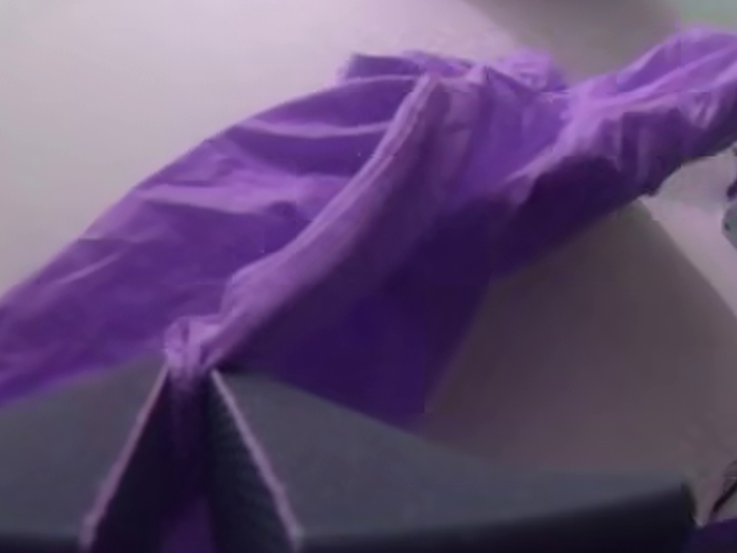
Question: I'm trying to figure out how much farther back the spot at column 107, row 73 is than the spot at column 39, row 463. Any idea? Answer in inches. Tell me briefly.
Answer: Just about 15.2in.

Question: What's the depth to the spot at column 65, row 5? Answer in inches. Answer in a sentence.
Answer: I'd say 18.0in.

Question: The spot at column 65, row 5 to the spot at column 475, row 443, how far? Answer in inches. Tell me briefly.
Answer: Around 16.9in.

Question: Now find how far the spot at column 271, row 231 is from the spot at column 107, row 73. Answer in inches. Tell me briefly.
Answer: 6.8in or so.

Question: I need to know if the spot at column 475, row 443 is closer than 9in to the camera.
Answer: No.

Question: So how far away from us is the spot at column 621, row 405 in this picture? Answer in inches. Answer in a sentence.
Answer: It's about 18.6in away.

